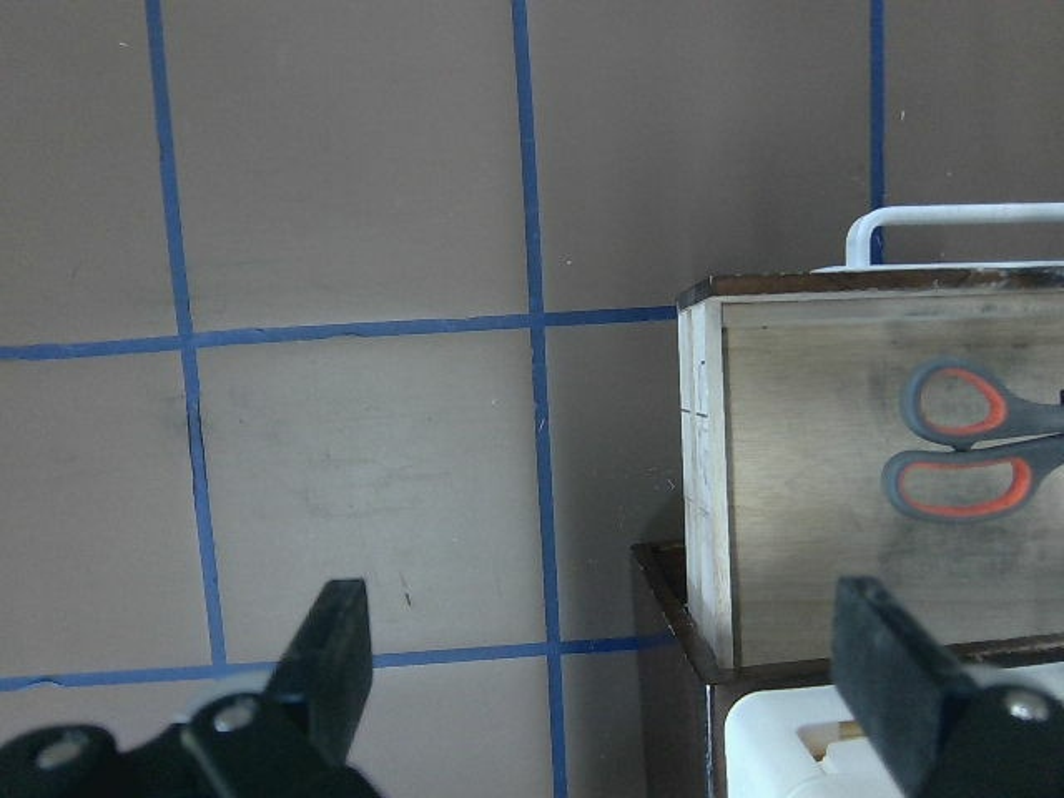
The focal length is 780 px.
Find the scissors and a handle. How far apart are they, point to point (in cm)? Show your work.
Scissors: pixel (1009, 416), depth ≈ 43.2 cm
Handle: pixel (1033, 458), depth ≈ 43.2 cm
Offset across the image ≈ 2.7 cm
Depth offset = 43.2 - 43.2 = 0.0 cm
Distance = sqrt(offset across the image^2 + depth offset^2) = sqrt(2.7^2 + 0.0^2) = 2.7 cm
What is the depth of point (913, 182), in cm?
53.8
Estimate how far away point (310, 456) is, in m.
0.54
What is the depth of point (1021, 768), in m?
0.09
